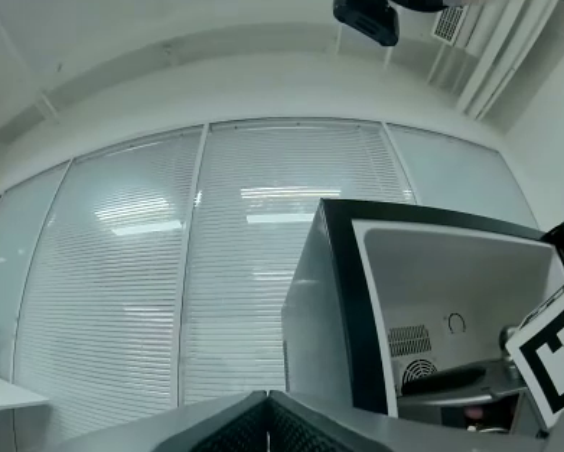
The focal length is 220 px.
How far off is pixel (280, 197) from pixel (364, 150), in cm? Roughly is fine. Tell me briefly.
About 57 centimetres, straight-line.

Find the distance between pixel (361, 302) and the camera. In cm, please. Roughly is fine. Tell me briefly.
Approximately 13 centimetres.

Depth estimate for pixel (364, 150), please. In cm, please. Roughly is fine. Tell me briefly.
Somewhere near 120 centimetres.

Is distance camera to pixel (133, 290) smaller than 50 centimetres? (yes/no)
no

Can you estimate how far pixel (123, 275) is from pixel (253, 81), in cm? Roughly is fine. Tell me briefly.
Somewhere around 157 centimetres.

